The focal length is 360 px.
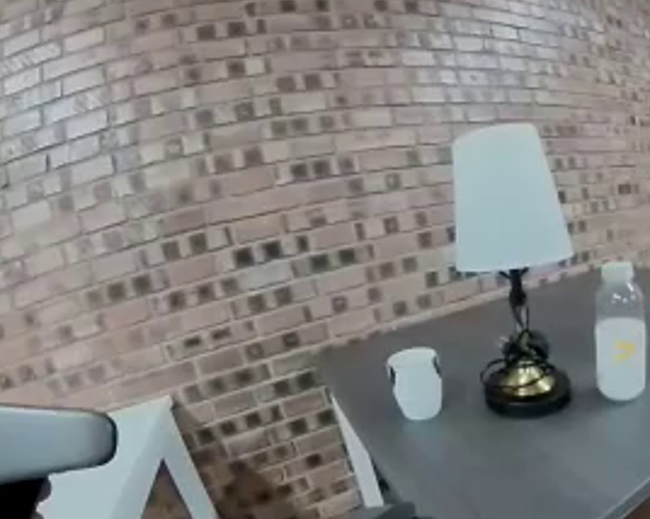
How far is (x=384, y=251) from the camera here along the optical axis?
1018 mm

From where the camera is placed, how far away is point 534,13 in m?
1.128

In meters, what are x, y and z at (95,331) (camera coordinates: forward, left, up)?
(0.879, 0.588, -0.161)

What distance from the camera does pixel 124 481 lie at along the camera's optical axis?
508 millimetres

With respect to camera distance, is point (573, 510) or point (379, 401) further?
point (379, 401)

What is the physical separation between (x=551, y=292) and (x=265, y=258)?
857 mm

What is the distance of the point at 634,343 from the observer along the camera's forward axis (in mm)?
349

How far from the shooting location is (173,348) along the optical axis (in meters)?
0.914

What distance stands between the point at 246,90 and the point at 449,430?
0.925m

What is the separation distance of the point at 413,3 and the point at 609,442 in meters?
1.257

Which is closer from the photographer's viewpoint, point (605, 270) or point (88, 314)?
point (605, 270)

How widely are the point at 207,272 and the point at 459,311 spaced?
717 millimetres

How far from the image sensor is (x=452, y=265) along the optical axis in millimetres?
1058

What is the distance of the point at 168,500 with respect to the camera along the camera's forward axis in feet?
2.919

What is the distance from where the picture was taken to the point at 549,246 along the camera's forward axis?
1.235 ft

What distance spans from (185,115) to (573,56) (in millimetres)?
1377

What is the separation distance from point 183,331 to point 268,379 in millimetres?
253

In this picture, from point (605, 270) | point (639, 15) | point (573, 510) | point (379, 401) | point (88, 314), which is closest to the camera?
point (573, 510)

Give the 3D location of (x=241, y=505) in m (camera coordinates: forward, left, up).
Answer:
(0.930, 0.274, -0.700)

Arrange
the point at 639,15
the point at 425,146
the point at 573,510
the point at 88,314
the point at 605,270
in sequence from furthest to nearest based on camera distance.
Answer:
the point at 639,15 > the point at 425,146 > the point at 88,314 > the point at 605,270 > the point at 573,510

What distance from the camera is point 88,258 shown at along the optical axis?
34.62 inches

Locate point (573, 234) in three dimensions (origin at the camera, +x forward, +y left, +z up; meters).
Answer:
(1.154, -0.900, 0.123)
